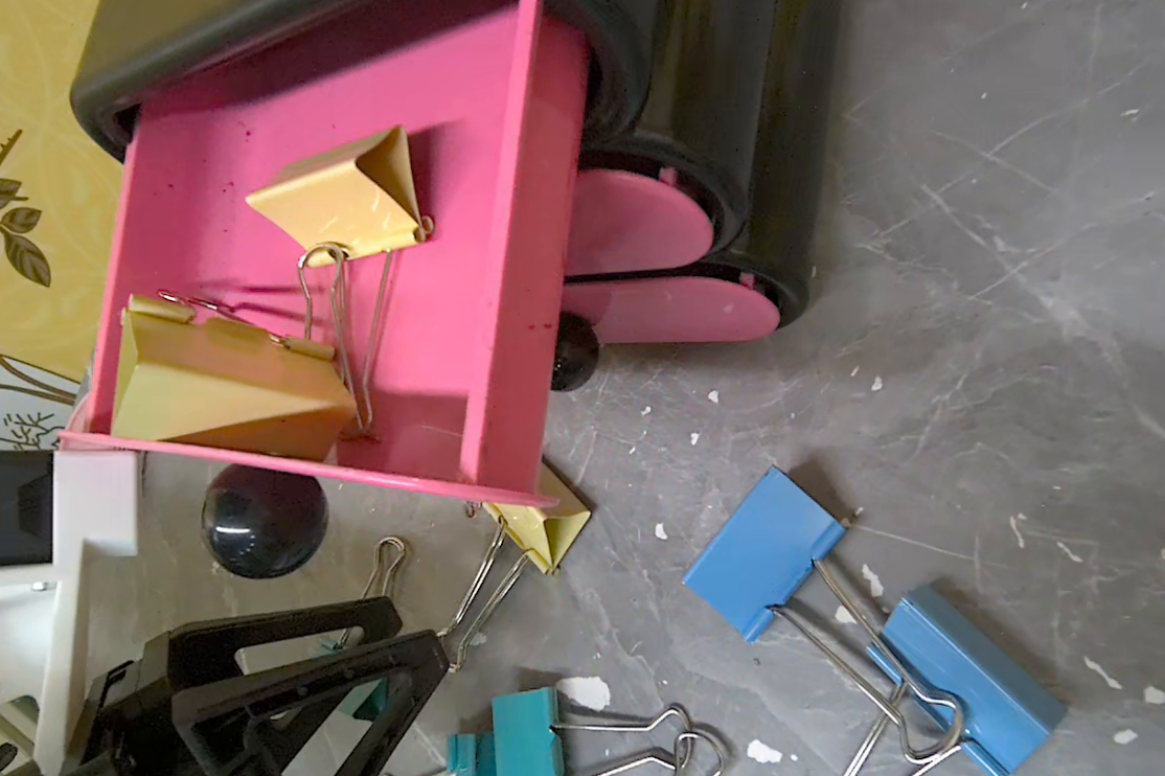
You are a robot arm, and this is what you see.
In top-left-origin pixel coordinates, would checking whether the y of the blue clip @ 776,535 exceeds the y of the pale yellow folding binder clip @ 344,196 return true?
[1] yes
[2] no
1

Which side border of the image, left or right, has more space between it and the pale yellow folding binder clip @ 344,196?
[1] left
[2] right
2

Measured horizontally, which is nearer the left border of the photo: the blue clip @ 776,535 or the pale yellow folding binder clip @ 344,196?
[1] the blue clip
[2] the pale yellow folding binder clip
2

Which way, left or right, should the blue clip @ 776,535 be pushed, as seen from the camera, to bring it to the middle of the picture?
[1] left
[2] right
1

